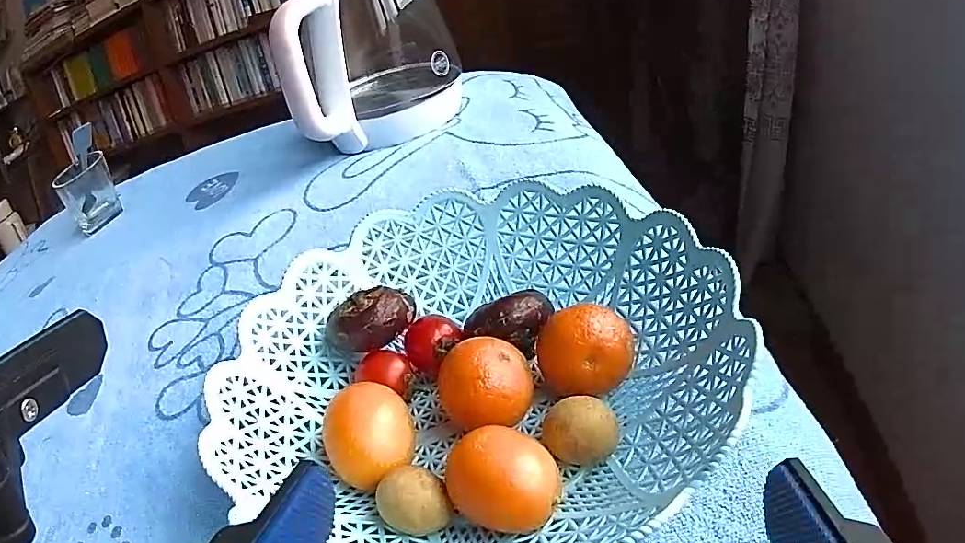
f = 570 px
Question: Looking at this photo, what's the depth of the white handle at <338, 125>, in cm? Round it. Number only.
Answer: 45

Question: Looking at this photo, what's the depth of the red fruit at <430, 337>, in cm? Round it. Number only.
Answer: 25

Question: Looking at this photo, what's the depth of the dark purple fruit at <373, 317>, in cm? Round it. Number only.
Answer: 24

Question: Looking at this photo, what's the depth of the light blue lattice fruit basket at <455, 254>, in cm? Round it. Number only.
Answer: 29

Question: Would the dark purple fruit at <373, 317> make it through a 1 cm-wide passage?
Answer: nope

